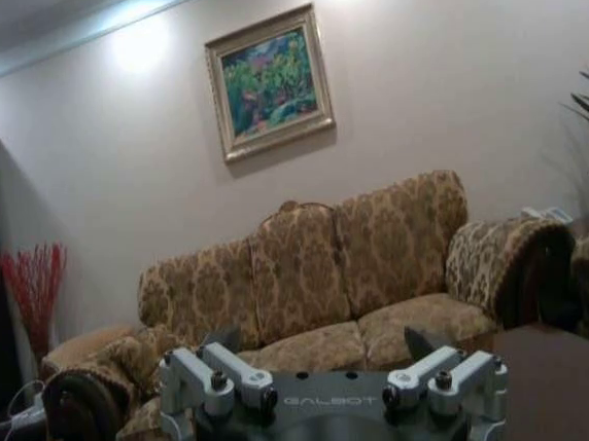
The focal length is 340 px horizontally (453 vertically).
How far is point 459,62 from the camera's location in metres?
2.235

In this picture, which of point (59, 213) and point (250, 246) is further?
point (59, 213)

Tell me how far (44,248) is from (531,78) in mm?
3573

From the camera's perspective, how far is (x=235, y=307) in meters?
2.014

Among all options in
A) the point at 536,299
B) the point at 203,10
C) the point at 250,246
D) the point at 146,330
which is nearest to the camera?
the point at 536,299

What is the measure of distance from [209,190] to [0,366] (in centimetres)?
176.2

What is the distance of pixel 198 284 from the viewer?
207.4 centimetres

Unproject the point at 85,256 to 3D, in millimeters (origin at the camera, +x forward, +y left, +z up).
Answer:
(2505, 1550, -201)

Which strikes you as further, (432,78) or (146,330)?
(432,78)

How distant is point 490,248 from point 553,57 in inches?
58.62

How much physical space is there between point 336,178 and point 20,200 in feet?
7.861

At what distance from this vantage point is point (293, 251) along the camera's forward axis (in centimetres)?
201.8

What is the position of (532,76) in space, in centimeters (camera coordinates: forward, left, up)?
(217.9, -158.5, 71.9)

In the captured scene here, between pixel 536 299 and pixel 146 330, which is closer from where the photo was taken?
pixel 536 299

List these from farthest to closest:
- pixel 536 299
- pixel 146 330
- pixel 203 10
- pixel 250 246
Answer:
pixel 203 10, pixel 250 246, pixel 146 330, pixel 536 299

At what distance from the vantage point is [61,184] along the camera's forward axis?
100.08 inches

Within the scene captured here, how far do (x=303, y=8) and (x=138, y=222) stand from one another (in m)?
1.642

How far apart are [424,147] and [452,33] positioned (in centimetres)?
60.9

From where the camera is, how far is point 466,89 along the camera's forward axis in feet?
7.310

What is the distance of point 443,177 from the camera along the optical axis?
1.929 m

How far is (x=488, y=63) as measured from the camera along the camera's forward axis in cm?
221.3

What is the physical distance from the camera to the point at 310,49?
232.1 centimetres

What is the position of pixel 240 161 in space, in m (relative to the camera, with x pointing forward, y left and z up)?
(2.396, 0.383, 0.313)
